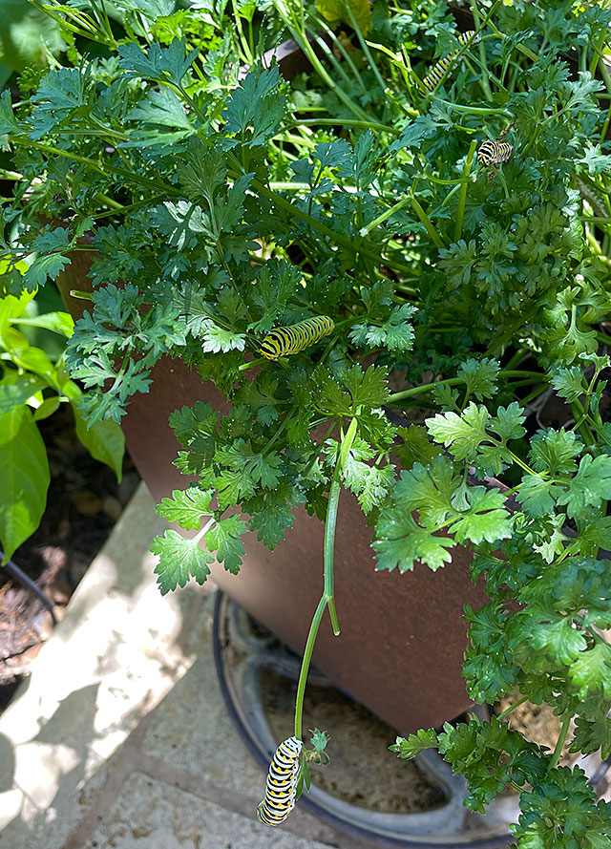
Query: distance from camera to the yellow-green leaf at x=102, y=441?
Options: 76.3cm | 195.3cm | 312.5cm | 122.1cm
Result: 76.3cm
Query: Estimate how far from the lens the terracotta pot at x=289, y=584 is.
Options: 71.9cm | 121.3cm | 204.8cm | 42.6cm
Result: 71.9cm
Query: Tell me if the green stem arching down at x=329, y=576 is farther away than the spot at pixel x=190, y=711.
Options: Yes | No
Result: No
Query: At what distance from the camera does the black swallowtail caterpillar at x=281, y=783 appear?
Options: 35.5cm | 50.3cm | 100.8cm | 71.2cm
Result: 50.3cm
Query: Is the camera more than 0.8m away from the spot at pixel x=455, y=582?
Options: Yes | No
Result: No
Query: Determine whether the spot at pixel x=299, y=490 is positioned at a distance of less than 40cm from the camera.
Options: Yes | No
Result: No
